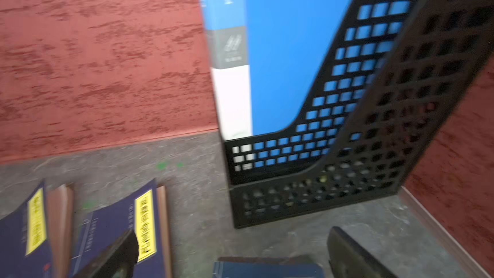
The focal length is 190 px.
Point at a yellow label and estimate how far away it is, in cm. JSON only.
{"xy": [145, 231], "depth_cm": 27.5}
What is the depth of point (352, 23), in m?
0.225
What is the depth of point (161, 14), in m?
0.346
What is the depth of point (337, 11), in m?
0.218
